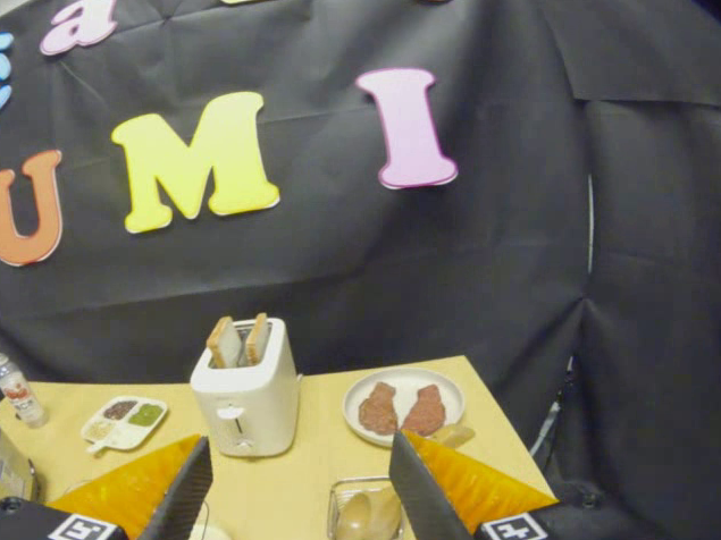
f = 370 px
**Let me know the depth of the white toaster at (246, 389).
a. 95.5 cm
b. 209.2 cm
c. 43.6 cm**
c

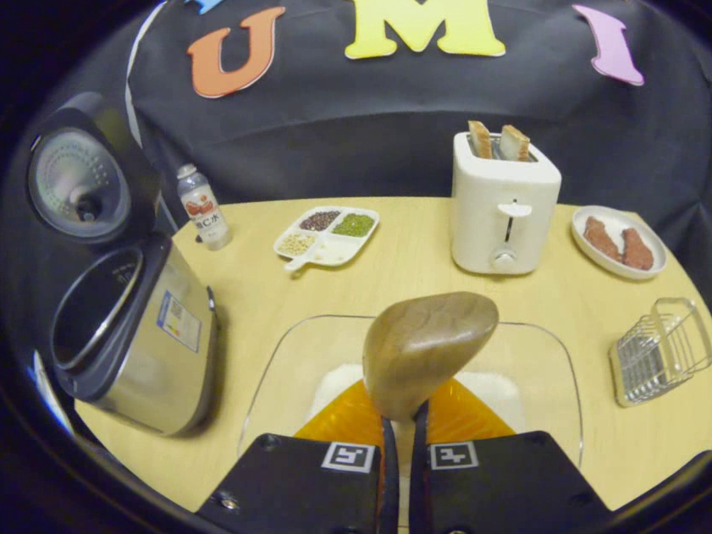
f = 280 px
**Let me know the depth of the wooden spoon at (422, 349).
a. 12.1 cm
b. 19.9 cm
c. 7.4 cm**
c

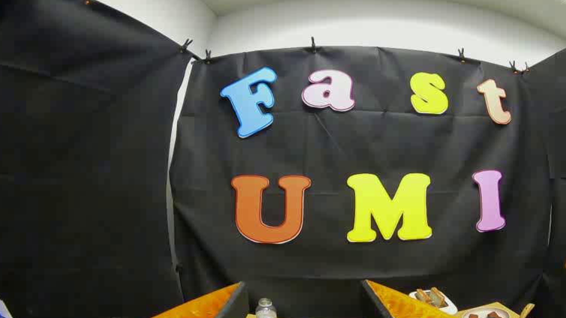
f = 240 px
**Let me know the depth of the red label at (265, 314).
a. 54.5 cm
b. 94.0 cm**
a

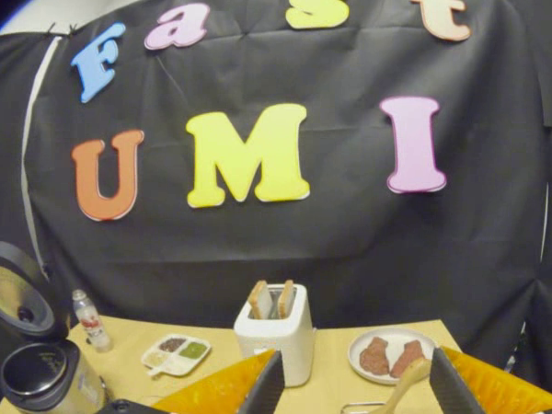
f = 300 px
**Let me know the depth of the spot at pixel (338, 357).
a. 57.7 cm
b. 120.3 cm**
a

